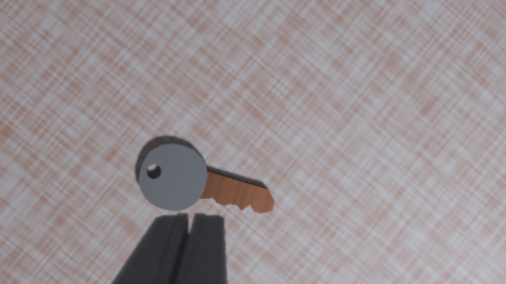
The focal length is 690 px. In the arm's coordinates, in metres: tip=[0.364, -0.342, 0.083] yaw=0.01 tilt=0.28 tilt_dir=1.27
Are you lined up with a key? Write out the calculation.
Key: at (195, 182)
Going straight down, the gripper lands at: (209, 147)
Gap right in the picture ≈ -0.003 m
Gap up in the picture ≈ -0.009 m
Picture right, in the arm's axes = (cos(yaw), sin(yaw)) = (cos(0.01), sin(0.01)) = (1.000, 0.010)
Picture up, in the arm's axes = (-sin(yaw), cos(yaw)) = (-0.010, 1.000)
Move = gap right × picture right + gap up × picture up = -0.003 × (1.000, 0.010) + (-0.009) × (-0.010, 1.000) = (-0.003, -0.009) m
Goal = tip + move = (0.364, -0.342) + (-0.003, -0.009) = (0.361, -0.351) m
Distance to move = √((-0.003)² + (-0.009)²) = 0.009 m
Lined up (within 0.02 m)? 0.009 < 0.02, so yes
